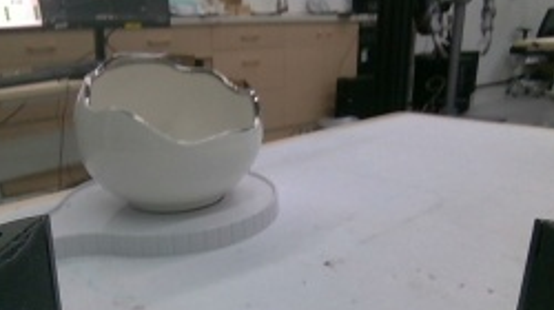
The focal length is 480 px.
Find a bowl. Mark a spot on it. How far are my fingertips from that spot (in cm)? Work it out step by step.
Where the fingertips would meet: at (280, 242), depth: about 11.4 cm
Bowl: at (178, 149), depth: about 29.9 cm
Forward = object depth - fingertip depth = 29.9 - 11.4 = 18.5 cm
Right of the fingertips: about -4.8 cm
Down from the fingertips: about -4.5 cm
Distance = sqrt(forward^2 + right^2 + down^2) = sqrt(18.5^2 + (-4.8)^2 + (-4.5)^2) = 19.6 cm
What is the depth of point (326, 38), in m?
3.441
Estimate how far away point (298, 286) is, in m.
0.268
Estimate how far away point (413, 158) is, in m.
0.517
